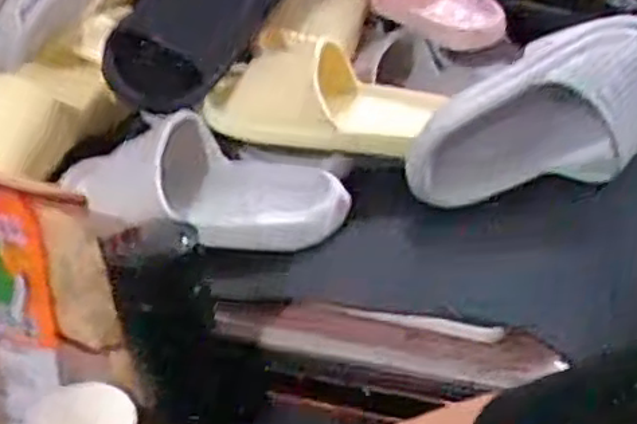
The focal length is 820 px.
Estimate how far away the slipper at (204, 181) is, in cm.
73.2
